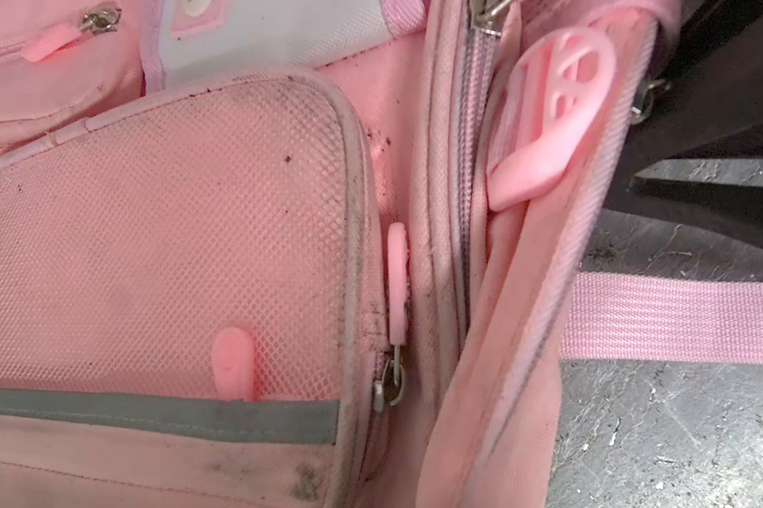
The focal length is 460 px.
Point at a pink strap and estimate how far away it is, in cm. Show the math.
Position in the image: (636, 317)
Edge pixels: (728, 362), (730, 282)
Span in pixels = √((730 − 728)² + (362 − 282)²) = 80 px
Actual span ≈ 3.0 cm
Depth = focal length × actual span / span in pixels = 460 × 3.0 / 80 = 17.2 cm
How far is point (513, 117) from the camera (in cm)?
10.0
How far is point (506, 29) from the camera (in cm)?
11.0
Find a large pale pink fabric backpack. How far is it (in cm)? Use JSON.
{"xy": [163, 100], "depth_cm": 14.6}
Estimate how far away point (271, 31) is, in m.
0.14
